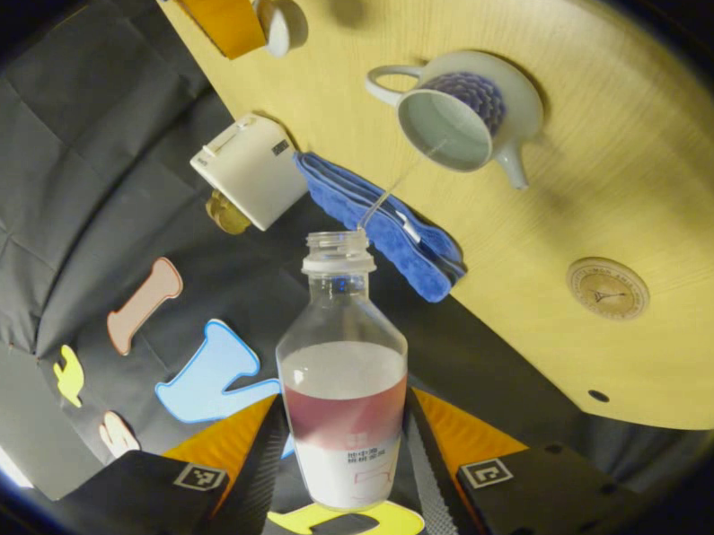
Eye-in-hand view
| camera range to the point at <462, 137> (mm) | 154 |
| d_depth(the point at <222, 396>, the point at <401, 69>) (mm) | 362 |
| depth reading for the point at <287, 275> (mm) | 583 |
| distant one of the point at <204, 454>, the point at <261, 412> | point at <261, 412> |
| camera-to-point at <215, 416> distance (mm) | 499 |
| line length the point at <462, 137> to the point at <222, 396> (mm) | 649 |
